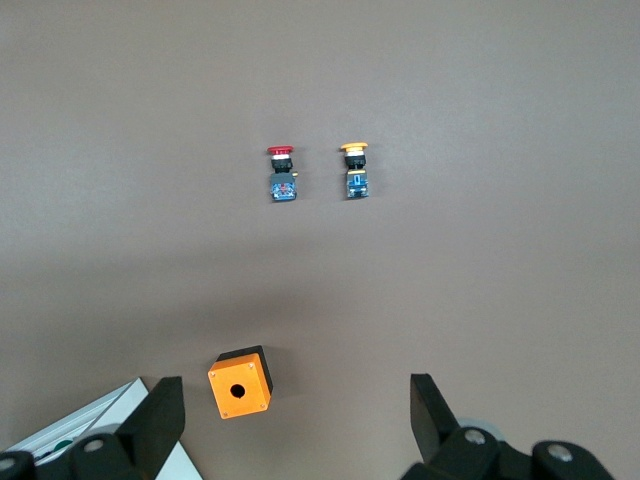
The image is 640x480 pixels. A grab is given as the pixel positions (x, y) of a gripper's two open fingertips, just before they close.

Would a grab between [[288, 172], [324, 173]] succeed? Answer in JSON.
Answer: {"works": false, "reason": "finger_hits_object"}

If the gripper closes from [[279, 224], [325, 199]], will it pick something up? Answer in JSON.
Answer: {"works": false, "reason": "misses"}

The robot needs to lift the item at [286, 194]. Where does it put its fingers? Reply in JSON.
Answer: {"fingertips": [[265, 174], [301, 172]]}

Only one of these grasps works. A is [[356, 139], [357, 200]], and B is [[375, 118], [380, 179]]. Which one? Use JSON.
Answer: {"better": "A", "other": "misses"}

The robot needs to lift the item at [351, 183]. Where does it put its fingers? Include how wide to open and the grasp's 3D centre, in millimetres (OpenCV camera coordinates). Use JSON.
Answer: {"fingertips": [[339, 170], [371, 170]], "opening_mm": 47, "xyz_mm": [49, -105, 570]}

